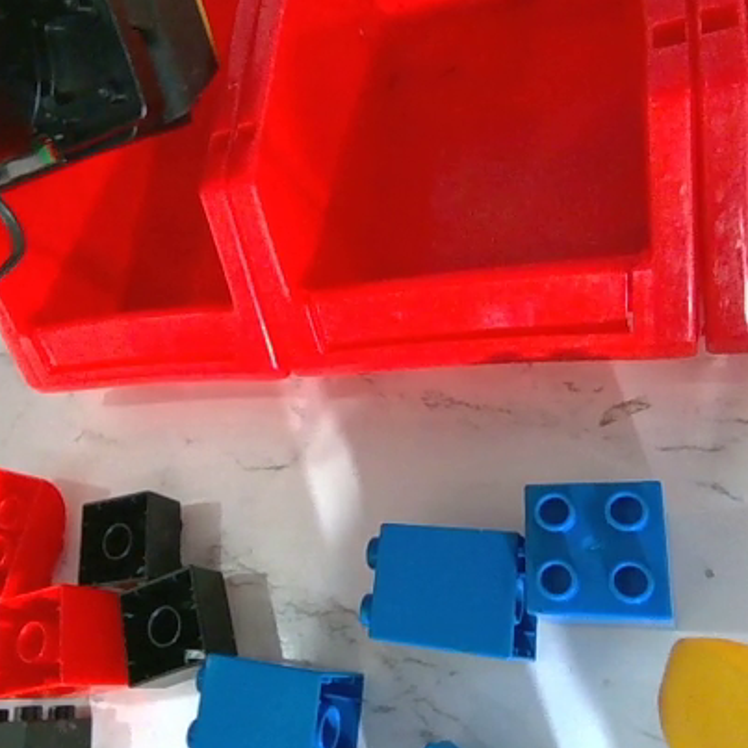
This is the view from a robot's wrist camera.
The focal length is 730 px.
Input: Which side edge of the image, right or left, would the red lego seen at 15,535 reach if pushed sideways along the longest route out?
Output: right
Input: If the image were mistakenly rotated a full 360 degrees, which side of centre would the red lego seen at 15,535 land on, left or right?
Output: left
